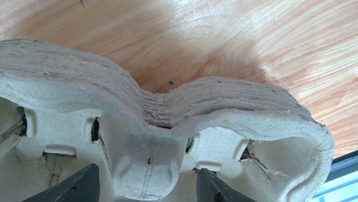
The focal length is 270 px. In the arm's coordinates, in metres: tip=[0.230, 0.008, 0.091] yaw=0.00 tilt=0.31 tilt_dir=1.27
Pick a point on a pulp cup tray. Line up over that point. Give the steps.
Pulp cup tray: pixel (52, 84)
Where the gripper would land: (146, 170)
Gap right in the image ≈ -0.037 m
Gap up in the image ≈ 0.056 m
Image right, in the arm's axes = (cos(yaw), sin(yaw)) = (cos(0.00), sin(0.00)) = (1.000, 0.000)
Image up, in the arm's axes = (-sin(yaw), cos(yaw)) = (0.000, 1.000)
Move = gap right · image right + gap up · image up = -0.037 · (1.000, 0.000) + 0.056 · (0.000, 1.000) = (-0.037, 0.056) m
Target = tip + move = (0.230, 0.008) + (-0.037, 0.056) = (0.193, 0.064) m
Distance to move = √((-0.037)² + 0.056²) = 0.067 m
Lined up before the move (within 0.02 m)? 0.067 ≥ 0.02, so no
